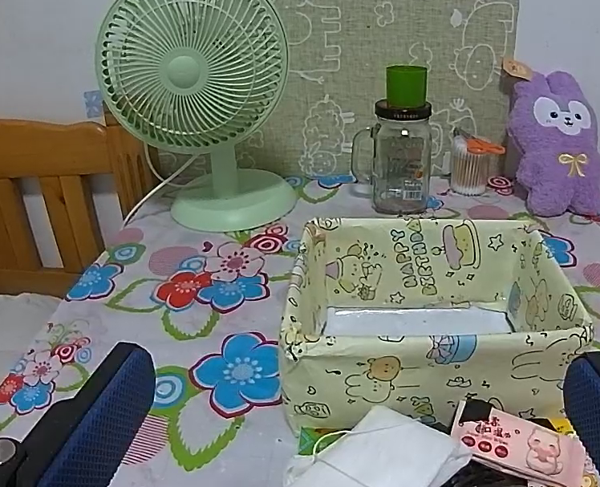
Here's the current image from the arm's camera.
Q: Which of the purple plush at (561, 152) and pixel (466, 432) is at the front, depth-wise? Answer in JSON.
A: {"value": "pixel (466, 432)"}
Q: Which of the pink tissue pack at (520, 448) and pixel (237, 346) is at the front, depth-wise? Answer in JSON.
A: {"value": "pink tissue pack at (520, 448)"}
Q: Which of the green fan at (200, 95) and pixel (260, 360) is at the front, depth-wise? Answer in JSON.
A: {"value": "pixel (260, 360)"}
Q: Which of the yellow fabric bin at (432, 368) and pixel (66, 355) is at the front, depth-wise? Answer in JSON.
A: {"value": "yellow fabric bin at (432, 368)"}
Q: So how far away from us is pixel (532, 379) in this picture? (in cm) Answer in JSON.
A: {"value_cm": 28.1}
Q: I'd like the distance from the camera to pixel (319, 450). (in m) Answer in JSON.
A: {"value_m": 0.297}
